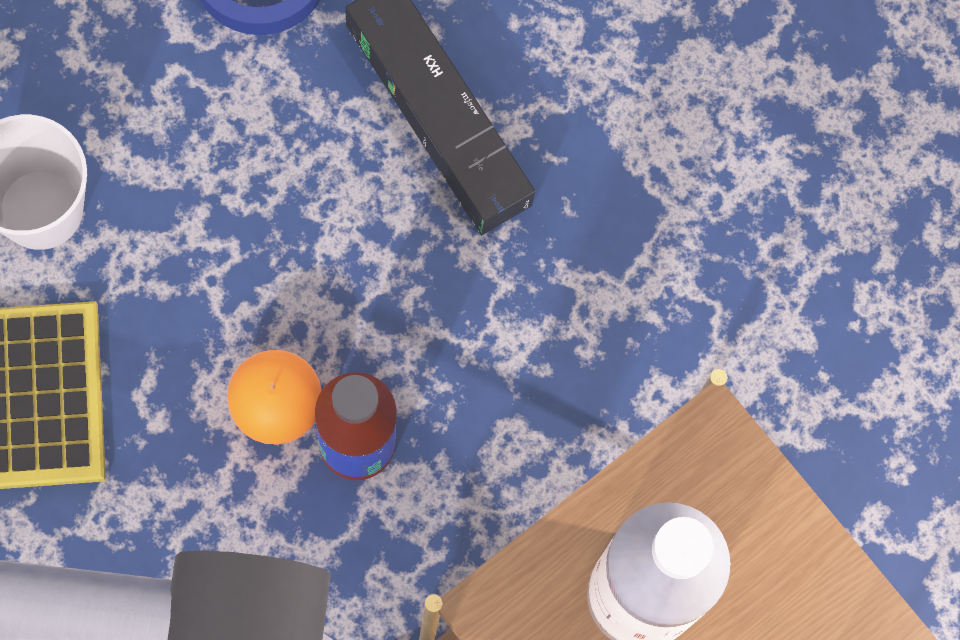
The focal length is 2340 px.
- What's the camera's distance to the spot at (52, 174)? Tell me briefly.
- Around 1.72 metres.
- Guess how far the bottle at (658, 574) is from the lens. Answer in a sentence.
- I'd estimate 1.21 metres.
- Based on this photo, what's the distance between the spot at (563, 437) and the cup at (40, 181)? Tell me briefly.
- Roughly 0.43 metres.
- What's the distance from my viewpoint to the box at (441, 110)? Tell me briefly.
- Depth: 1.70 metres.
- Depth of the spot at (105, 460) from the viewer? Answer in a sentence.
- It's roughly 1.67 metres from the lens.
